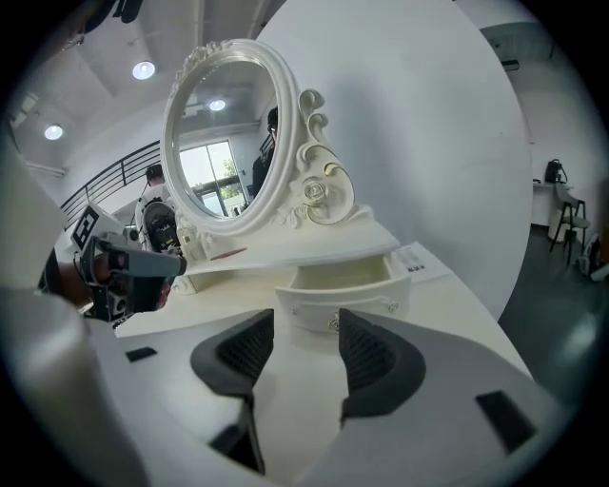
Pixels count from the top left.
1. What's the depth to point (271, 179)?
30.9 cm
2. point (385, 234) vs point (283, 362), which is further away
point (385, 234)
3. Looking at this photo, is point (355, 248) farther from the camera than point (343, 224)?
no
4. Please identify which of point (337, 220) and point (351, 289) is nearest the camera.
point (351, 289)
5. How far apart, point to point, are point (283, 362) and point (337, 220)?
28.1 cm
